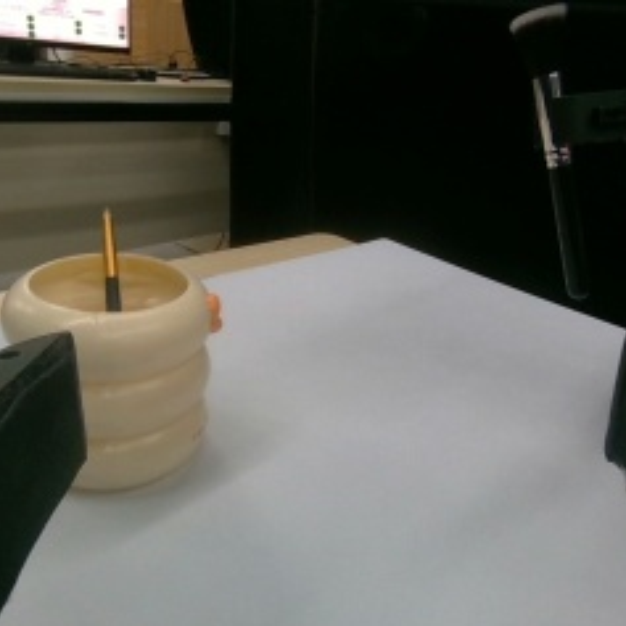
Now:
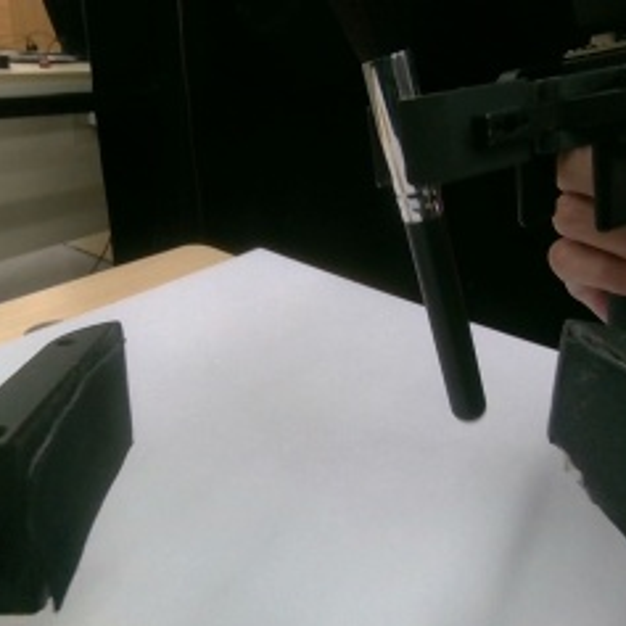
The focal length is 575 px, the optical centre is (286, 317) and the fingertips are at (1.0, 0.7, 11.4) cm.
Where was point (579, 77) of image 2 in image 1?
out of view
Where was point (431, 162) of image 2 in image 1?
[566, 133]
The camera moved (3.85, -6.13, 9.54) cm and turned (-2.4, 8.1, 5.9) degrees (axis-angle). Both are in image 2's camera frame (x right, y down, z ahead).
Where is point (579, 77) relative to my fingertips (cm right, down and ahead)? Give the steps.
In image 1: out of view, so can't triangulate
Depth ≈ 15.6 cm
Right of the camera = (x - centre x) · depth / focal length = (579 - 286) · 15.6 / 575 = 7.9 cm
Down from the camera = (y - centre y) · depth / focal length = (77 - 317) · 15.6 / 575 = -6.5 cm
From the fingertips = (right, down, depth) - fingertips = (7.9, -6.5, 15.6) - (1.0, 0.7, 11.4) = (6.9, -7.2, 4.2) cm
Is that point where the fingertips would close? no
